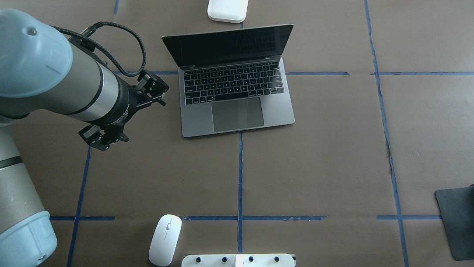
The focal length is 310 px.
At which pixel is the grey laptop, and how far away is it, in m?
(206, 62), 0.895 m
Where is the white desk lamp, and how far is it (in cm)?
(228, 0), 96.6 cm
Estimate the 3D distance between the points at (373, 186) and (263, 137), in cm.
30.9
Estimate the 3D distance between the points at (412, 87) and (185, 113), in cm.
65.8
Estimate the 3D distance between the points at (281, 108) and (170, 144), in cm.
31.7
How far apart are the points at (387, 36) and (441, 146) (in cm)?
35.9
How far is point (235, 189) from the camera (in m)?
0.78
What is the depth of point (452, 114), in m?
0.86
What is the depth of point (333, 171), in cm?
79.7
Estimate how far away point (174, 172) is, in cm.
79.5
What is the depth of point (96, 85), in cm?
34.6
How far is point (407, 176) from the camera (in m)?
0.79
